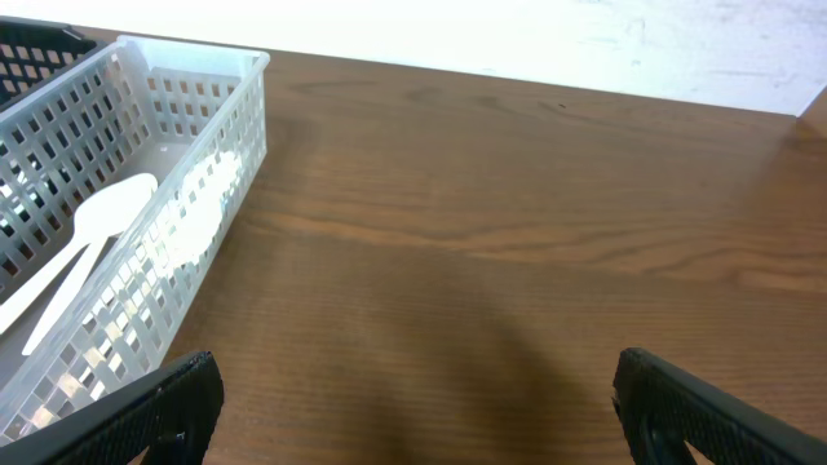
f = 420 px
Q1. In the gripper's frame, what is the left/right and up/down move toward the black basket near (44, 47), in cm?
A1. Left by 29.0 centimeters and up by 6.7 centimeters

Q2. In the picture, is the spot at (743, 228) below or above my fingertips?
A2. Above

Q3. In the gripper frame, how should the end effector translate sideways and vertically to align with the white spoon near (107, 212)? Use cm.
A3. Left by 21.4 centimeters and down by 3.9 centimeters

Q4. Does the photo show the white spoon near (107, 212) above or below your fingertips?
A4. Above

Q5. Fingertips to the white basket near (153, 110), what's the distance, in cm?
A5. 36.4 centimeters

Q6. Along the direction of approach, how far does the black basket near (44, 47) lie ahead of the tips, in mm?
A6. 284 millimeters

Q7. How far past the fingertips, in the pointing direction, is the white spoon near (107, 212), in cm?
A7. 19.9 centimeters

